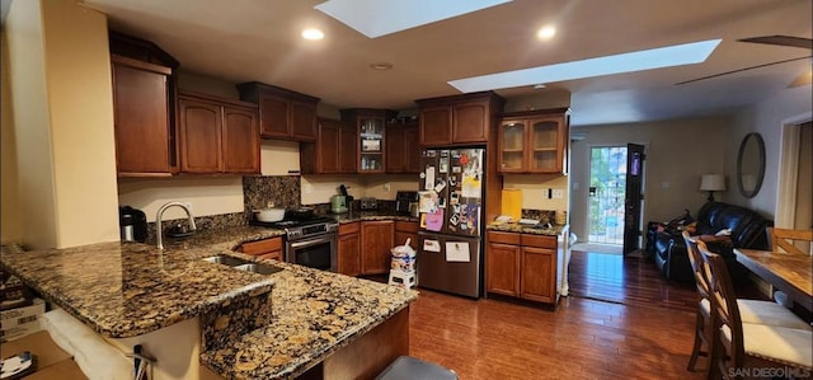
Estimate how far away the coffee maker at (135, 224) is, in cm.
239.0
